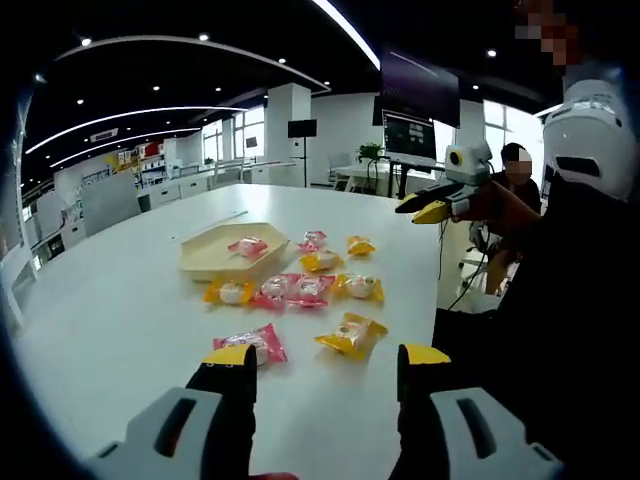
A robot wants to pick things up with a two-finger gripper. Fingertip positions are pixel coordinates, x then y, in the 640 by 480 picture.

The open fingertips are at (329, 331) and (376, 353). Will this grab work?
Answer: Yes

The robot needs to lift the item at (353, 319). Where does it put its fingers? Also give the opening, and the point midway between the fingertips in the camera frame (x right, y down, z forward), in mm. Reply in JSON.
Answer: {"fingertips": [[329, 329], [377, 342]], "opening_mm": 54, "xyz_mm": [28, 97, 206]}

